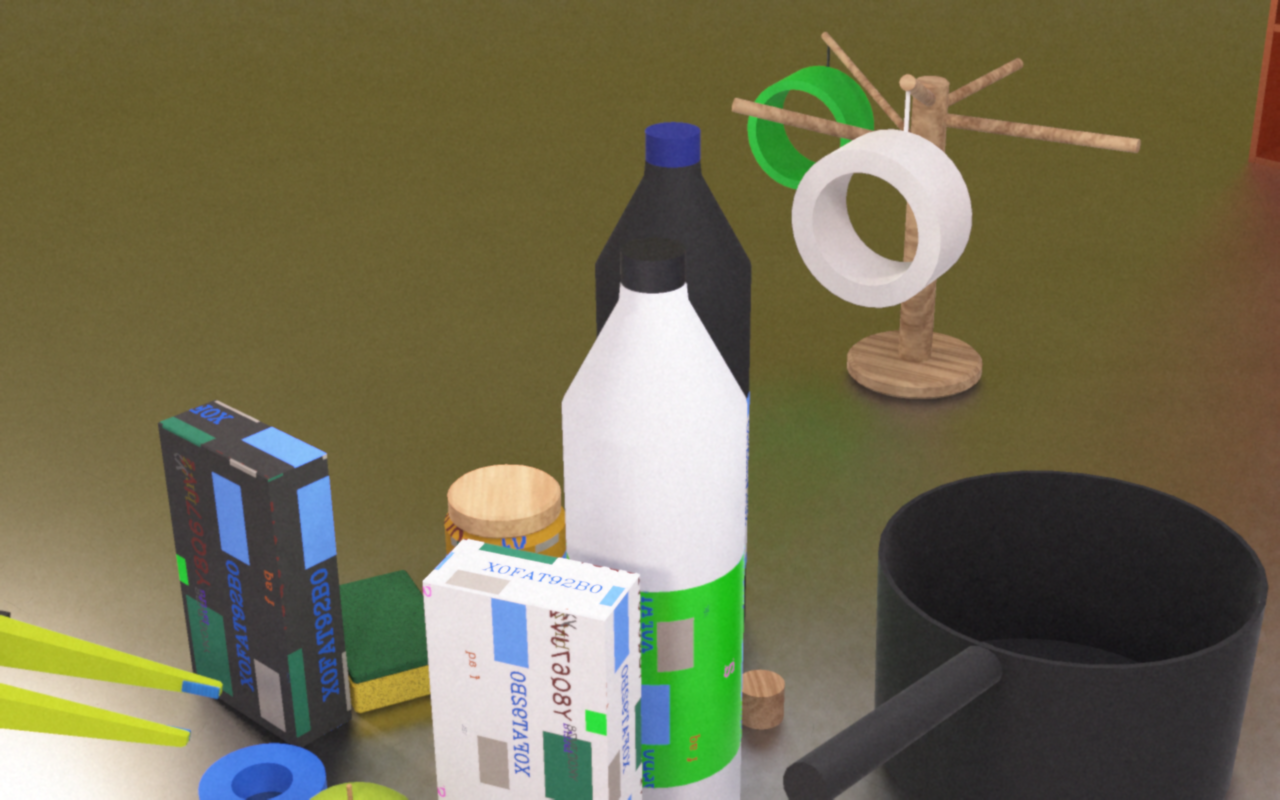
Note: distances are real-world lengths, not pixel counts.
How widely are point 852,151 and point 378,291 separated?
57.8cm

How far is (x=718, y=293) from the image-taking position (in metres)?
1.00

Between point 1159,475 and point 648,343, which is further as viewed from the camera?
point 1159,475

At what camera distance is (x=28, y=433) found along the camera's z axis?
1.36 m

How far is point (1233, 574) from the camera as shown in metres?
0.99

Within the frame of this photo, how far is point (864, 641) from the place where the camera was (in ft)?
3.62

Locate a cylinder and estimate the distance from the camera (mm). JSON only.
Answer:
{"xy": [762, 699], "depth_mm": 1015}

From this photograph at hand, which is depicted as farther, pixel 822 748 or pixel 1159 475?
pixel 1159 475

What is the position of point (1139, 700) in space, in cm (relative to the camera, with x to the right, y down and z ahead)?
(24.1, 14.5, 88.4)

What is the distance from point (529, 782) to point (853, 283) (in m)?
0.47

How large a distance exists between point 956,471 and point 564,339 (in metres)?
0.37

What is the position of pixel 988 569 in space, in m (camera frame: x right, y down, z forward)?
(0.204, 0.099, 1.074)

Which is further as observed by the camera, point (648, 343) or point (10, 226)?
point (10, 226)

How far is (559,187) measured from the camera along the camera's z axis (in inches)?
72.58

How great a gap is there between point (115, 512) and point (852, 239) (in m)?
0.54

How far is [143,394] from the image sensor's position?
1.42 meters

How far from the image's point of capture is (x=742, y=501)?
2.882ft

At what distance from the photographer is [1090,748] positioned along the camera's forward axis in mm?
896
